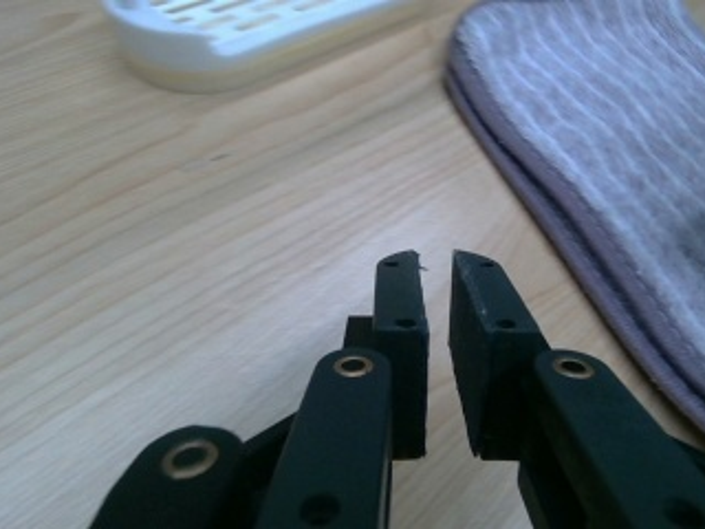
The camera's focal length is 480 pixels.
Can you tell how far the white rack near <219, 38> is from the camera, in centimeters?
Roughly 19.5 cm
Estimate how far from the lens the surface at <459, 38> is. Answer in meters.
Roughly 0.210 m
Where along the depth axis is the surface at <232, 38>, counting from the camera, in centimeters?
Roughly 19.5 cm
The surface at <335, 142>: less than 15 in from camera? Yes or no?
Yes
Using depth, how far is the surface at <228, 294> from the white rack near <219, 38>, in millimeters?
Roughly 113 mm
